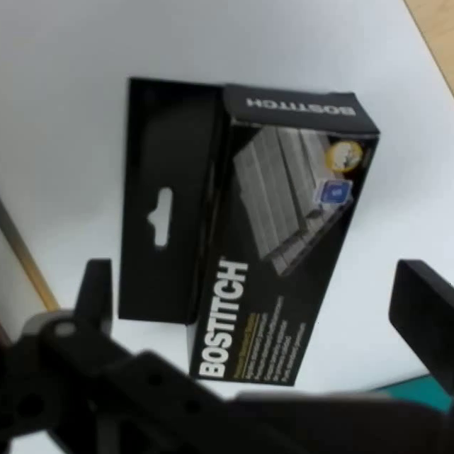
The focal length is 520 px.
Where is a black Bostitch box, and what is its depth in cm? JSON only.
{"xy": [253, 154], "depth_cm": 15.0}
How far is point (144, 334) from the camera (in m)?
0.229
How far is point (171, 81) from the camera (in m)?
0.165
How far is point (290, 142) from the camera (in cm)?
14.8
